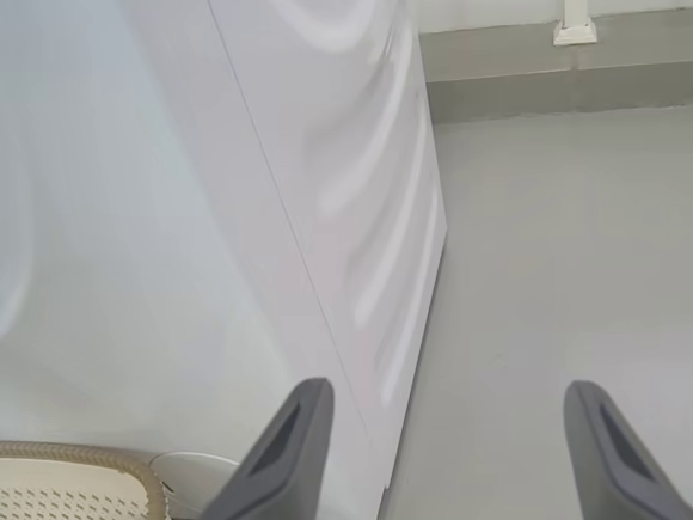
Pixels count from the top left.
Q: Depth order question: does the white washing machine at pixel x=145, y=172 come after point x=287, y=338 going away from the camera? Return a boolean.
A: false
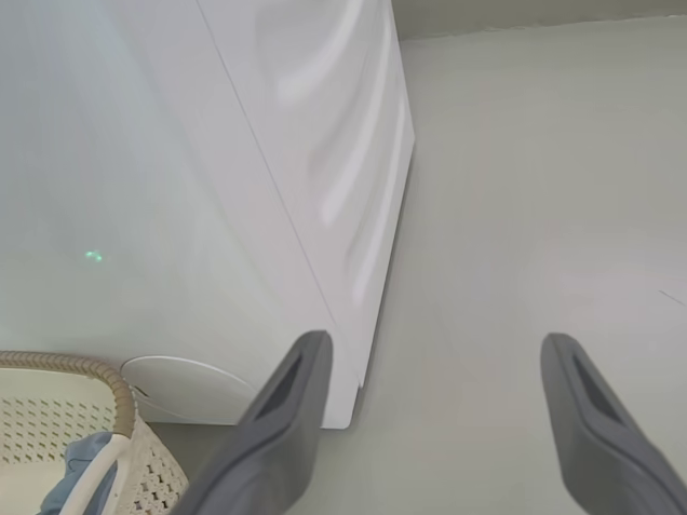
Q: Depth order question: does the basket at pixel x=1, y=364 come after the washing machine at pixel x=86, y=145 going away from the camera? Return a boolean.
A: true
